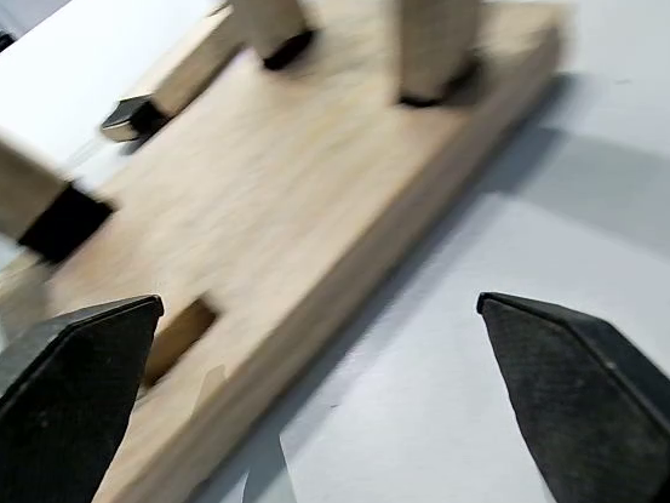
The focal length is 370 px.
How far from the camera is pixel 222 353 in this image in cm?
10.8

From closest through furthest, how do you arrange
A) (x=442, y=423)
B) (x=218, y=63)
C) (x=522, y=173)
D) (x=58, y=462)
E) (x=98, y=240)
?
(x=58, y=462) < (x=442, y=423) < (x=522, y=173) < (x=98, y=240) < (x=218, y=63)

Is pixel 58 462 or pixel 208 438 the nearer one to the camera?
pixel 58 462

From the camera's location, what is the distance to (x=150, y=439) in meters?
0.099

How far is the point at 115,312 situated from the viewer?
76 millimetres

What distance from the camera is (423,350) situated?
11.4 centimetres

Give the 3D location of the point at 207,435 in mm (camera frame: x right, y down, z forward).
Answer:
(-38, 54, 104)

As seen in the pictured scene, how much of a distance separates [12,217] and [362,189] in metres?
0.160

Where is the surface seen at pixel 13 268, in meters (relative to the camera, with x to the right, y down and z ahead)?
(-0.170, 0.009, 0.189)

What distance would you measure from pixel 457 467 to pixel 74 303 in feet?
0.523

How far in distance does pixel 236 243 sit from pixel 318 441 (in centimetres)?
7.3

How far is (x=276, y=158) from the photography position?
0.514ft

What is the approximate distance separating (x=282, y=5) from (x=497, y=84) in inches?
4.63

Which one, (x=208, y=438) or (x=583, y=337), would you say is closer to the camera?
(x=583, y=337)

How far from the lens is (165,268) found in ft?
0.464

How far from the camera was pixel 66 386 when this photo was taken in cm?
6.0

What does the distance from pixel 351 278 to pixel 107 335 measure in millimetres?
71

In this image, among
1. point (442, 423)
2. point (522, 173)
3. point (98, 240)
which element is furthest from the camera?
point (98, 240)

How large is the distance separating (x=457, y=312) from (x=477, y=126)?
0.067m

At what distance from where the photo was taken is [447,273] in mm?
125

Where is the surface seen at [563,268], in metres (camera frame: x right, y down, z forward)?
(0.071, 0.005, 0.116)

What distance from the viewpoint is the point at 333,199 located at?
13.0 cm

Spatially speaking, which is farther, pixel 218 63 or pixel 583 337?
pixel 218 63
